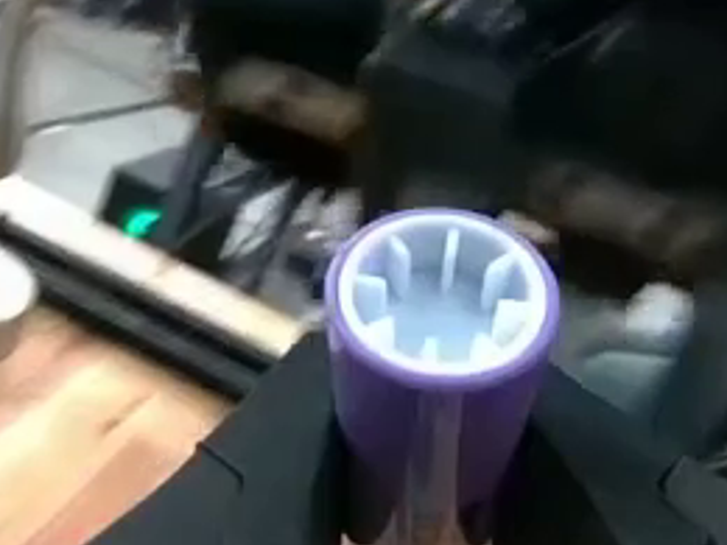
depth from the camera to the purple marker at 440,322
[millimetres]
I'd estimate 76 mm.

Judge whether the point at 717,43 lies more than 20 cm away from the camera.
no

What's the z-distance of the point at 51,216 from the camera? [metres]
Estimated at 0.789 m.

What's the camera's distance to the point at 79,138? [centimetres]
About 353.2 cm.

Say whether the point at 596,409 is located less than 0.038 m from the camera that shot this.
no

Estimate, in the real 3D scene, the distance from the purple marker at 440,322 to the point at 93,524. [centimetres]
About 46.4 cm.

